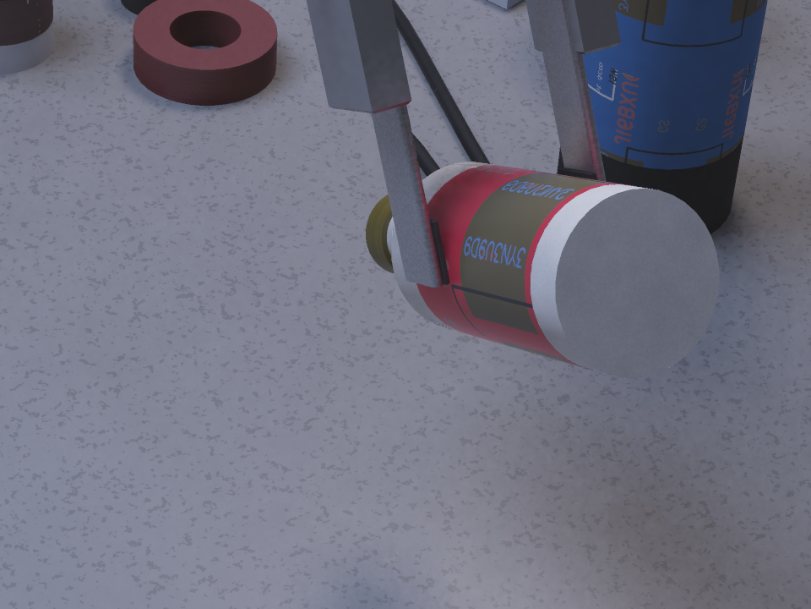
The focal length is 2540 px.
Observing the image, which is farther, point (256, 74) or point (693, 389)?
point (256, 74)

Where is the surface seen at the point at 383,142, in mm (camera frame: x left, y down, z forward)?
(7, -51, 802)

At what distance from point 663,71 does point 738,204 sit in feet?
0.341

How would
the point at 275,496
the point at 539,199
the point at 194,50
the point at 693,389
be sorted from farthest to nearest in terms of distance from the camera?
the point at 194,50, the point at 693,389, the point at 275,496, the point at 539,199

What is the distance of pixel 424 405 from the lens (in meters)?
0.975

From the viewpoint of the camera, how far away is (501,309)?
77.4cm

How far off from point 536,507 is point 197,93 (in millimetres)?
285

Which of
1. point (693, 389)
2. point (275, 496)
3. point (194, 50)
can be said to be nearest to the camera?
point (275, 496)

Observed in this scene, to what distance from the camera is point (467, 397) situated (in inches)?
38.56

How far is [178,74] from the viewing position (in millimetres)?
1114

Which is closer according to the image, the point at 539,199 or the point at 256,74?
the point at 539,199

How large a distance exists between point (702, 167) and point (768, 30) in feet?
0.591

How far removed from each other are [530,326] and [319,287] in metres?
0.276

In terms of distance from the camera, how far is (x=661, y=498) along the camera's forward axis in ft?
3.090

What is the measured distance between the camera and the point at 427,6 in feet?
3.928

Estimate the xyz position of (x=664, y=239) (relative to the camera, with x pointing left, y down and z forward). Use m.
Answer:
(-0.077, -0.019, 0.753)

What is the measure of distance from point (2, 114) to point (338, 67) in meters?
0.355

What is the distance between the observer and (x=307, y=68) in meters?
1.151

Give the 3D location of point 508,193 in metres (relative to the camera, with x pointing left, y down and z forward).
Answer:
(-0.032, -0.034, 0.786)

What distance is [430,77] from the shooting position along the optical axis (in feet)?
3.742

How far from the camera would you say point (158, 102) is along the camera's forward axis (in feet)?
3.681

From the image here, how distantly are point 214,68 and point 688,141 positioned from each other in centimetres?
21.8

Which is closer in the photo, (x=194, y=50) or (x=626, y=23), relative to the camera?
(x=626, y=23)
